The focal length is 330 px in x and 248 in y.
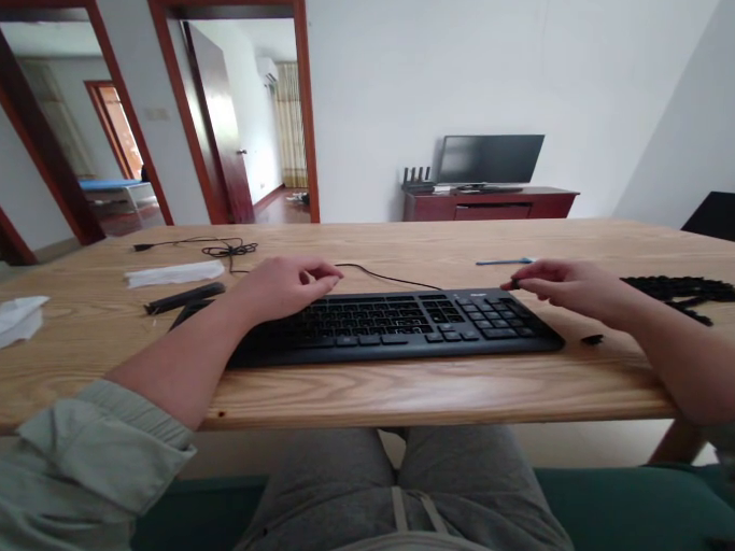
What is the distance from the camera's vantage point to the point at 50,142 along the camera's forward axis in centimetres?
244.6

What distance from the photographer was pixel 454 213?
244.2 centimetres

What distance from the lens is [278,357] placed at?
324 millimetres

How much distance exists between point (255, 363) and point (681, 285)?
2.006ft

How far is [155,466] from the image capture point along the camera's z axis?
0.632 feet

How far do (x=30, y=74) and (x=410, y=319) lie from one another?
728.2cm

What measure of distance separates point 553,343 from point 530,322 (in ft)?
0.115

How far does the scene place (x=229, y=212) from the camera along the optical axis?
2.981m

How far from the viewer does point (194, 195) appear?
2.573 metres

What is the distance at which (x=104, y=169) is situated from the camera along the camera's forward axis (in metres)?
6.111

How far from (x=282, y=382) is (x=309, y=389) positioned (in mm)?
29

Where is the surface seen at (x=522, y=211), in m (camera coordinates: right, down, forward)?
(1.108, -0.602, 2.543)

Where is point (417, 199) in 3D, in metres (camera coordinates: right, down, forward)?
(0.335, -0.684, 2.378)

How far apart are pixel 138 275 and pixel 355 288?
36.5cm

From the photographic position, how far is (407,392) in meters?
0.289

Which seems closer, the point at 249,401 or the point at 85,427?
the point at 85,427

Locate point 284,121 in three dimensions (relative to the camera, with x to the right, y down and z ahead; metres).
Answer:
(-1.304, -3.109, 5.235)

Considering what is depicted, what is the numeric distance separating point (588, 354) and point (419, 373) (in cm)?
17.9

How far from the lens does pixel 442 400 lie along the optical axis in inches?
11.12
